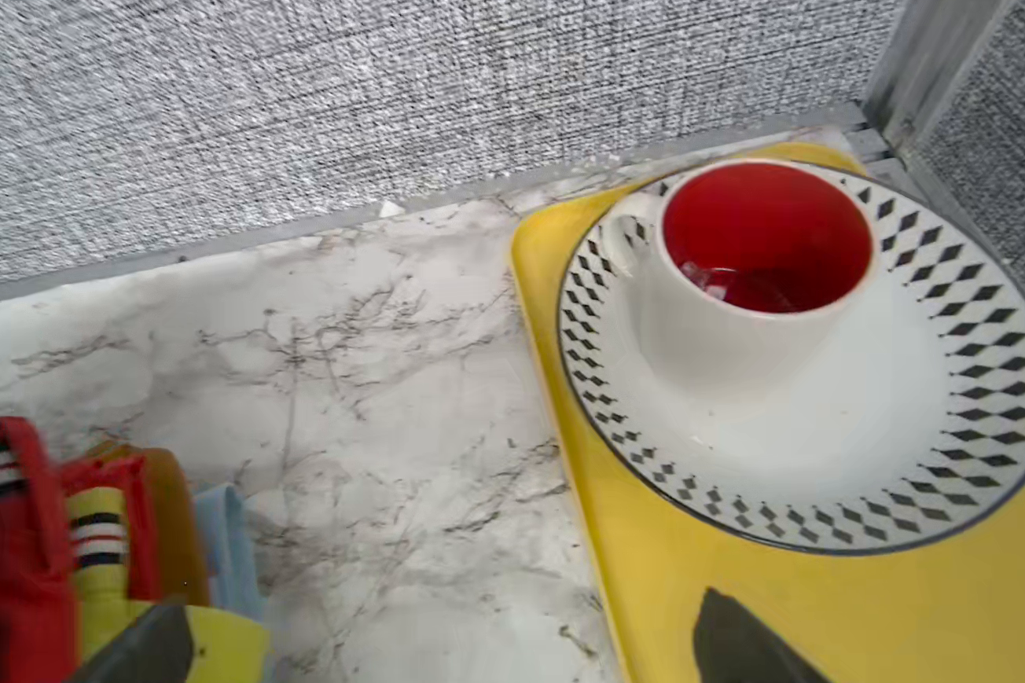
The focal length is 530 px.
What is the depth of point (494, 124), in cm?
38.6
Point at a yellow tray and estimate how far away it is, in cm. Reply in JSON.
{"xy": [934, 650], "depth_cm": 21.3}
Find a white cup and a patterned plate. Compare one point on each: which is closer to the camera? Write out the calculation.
White cup: at (762, 268), depth ≈ 27.5 cm
Patterned plate: at (984, 405), depth ≈ 23.1 cm
Comparison: 23.1 < 27.5
Closer to the camera: patterned plate
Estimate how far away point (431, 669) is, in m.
0.244
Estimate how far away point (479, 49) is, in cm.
34.6
